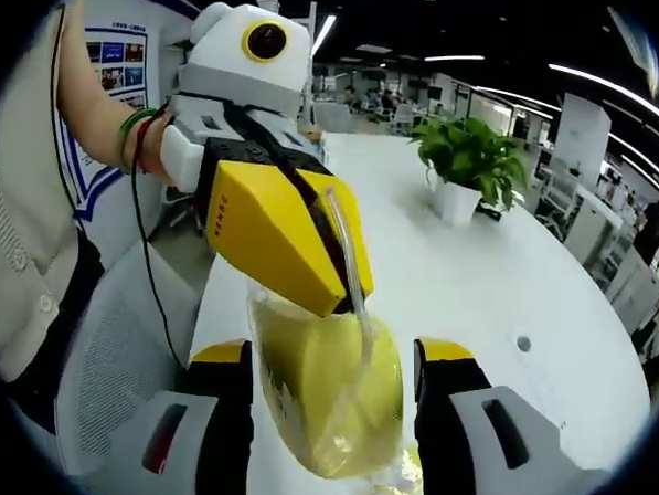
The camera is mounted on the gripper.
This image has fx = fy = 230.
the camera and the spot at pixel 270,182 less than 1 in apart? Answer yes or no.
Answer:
no
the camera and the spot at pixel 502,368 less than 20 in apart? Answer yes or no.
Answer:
yes
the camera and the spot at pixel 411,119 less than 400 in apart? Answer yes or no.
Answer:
yes
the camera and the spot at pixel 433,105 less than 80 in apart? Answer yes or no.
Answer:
no
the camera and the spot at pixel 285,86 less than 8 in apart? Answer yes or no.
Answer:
yes
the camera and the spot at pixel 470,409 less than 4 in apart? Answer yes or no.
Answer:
yes
